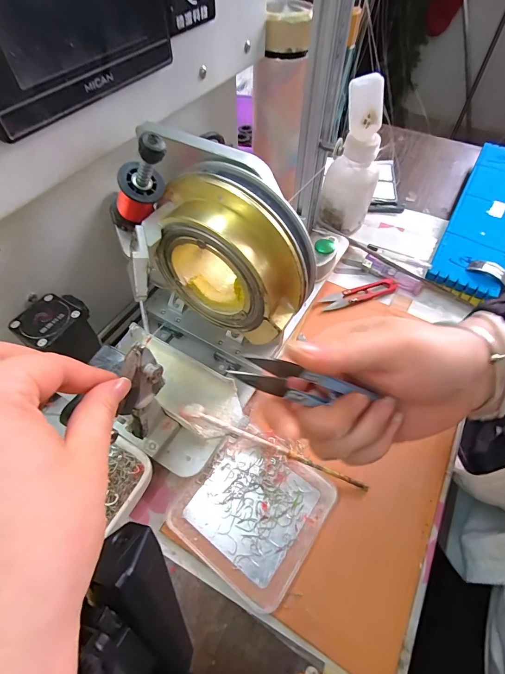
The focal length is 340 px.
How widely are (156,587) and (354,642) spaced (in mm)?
167

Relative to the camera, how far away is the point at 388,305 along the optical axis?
406 millimetres

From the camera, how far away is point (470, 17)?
4.459ft

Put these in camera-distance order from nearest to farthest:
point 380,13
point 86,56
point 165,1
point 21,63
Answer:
point 21,63 → point 86,56 → point 165,1 → point 380,13

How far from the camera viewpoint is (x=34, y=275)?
10.69 inches

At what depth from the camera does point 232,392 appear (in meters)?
0.312

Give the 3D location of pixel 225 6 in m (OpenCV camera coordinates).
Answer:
(-0.021, -0.257, 0.264)

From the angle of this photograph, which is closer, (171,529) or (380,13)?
(171,529)

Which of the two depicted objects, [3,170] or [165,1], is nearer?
[3,170]

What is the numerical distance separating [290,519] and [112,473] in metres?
0.151

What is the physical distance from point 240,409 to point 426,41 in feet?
6.625

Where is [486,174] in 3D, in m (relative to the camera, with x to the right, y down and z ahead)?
(0.359, -0.248, 0.521)

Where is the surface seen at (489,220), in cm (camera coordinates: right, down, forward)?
(32.3, -15.9, 46.3)

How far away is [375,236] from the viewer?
484mm

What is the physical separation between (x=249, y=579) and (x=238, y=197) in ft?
0.877

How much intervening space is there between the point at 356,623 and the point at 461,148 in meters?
0.720

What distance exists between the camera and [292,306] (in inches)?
9.23

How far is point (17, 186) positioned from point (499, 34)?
197.0cm

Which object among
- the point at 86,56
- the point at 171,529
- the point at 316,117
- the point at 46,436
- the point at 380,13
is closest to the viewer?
the point at 46,436

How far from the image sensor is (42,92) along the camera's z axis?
17.9cm

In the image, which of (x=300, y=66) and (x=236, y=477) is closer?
(x=236, y=477)

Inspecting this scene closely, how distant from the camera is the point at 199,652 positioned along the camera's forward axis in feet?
0.769

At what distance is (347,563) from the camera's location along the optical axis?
26.1cm
